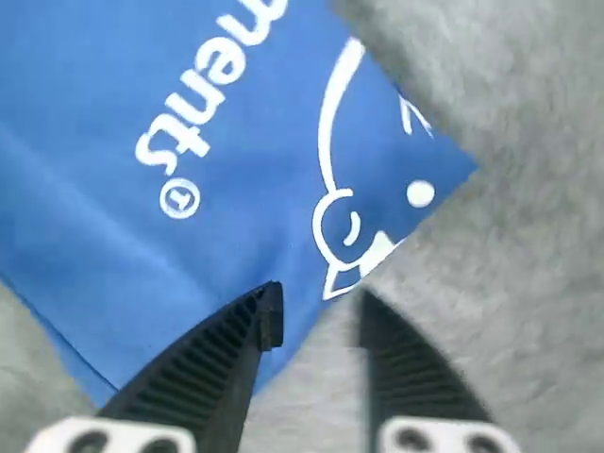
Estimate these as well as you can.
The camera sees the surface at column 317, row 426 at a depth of 8.1 in.
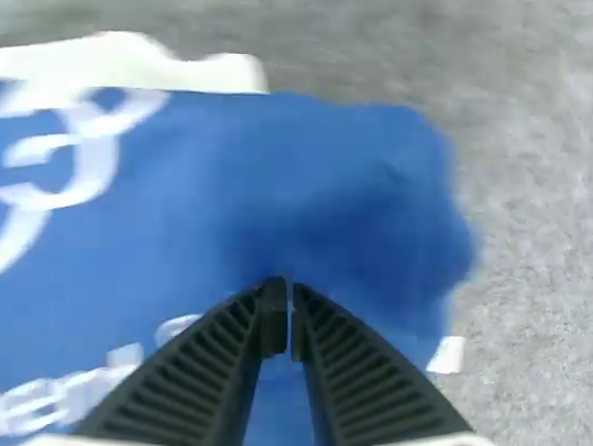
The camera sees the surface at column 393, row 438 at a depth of 3.2 in.
